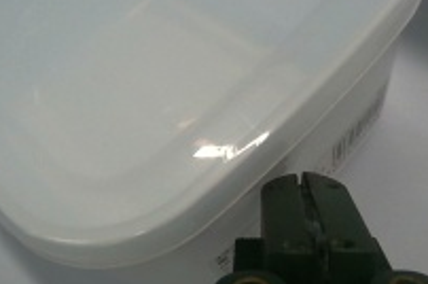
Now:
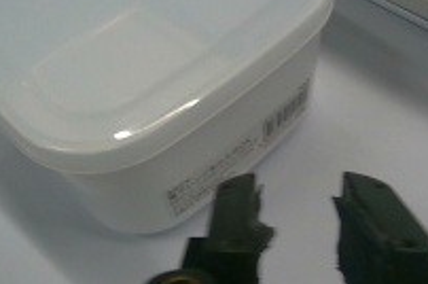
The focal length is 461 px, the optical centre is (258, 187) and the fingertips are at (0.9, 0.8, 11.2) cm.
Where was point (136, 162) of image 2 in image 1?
[180, 242]
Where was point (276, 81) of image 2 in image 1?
[357, 93]
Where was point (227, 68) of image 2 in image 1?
[298, 86]
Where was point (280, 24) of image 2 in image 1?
[359, 21]
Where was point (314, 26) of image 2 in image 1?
[405, 14]
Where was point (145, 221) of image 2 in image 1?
[196, 282]
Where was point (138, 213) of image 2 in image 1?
[188, 277]
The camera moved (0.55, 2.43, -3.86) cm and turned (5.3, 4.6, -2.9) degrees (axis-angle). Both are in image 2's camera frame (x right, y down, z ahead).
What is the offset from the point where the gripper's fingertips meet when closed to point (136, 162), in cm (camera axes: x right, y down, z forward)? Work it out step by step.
Match in image 1: (180, 242)
Lens distortion: small
With the camera's turn undone = (180, 242) rotated by (-5.3, -4.6, 2.9) degrees = (136, 282)
Shift in y = 282 − 162 = 120 px
Pixels from centre = 282 − 187 = 95 px
Depth = (focal length × move down − pixels from centre × move ahead) ÷ shift = (461 × 2.43 − 95 × (-3.86)) ÷ 120 = (1120.23 − (-366.7)) ÷ 120 = 1486.93 ÷ 120 = 12.4 cm
Right of the camera = (x − centre x) × depth ÷ focal length = (136 − 258) × 12.4 ÷ 461 = -3.3 cm
Down from the camera = (y − centre y) × depth ÷ focal length = (162 − 187) × 12.4 ÷ 461 = -0.7 cm
From the fingertips = (right, down, depth) − fingertips = (-3.3, -0.7, 12.4) − (0.9, 0.8, 11.2) = (-4.2, -1.5, 1.2) cm
Between the fingers? no
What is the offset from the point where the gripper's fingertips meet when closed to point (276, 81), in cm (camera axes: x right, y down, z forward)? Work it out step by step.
Match in image 1: (357, 93)
Lens distortion: small
With the camera's turn undone = (357, 93) rotated by (-5.3, -4.6, 2.9) degrees = (321, 142)
Shift in y = 142 − 81 = 61 px
Pixels from centre = 142 − 187 = -45 px
Depth = (focal length × move down − pixels from centre × move ahead) ÷ shift = (461 × 2.43 − (-45) × (-3.86)) ÷ 61 = (1120.23 − 173.7) ÷ 61 = 946.53 ÷ 61 = 15.5 cm
Right of the camera = (x − centre x) × depth ÷ focal length = (276 − 258) × 15.5 ÷ 461 = 0.6 cm
Down from the camera = (y − centre y) × depth ÷ focal length = (81 − 187) × 15.5 ÷ 461 = -3.6 cm
From the fingertips = (right, down, depth) − fingertips = (0.6, -3.6, 15.5) − (0.9, 0.8, 11.2) = (-0.3, -4.4, 4.3) cm
Between the fingers? no
